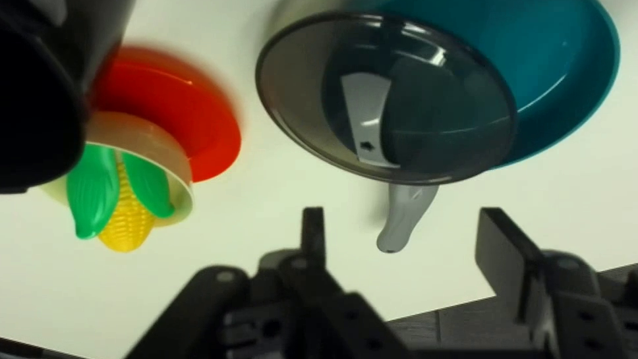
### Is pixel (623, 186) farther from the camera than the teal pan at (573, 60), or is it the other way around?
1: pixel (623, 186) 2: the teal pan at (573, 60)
1

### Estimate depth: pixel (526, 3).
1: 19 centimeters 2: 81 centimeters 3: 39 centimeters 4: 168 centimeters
1

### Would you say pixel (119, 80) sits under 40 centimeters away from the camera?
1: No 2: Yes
2

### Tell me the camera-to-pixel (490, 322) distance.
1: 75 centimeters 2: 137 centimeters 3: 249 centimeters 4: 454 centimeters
1

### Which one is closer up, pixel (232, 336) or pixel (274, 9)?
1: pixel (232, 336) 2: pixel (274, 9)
1

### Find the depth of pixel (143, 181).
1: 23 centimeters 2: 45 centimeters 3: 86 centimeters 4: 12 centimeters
1

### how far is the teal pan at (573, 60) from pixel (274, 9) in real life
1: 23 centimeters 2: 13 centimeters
2

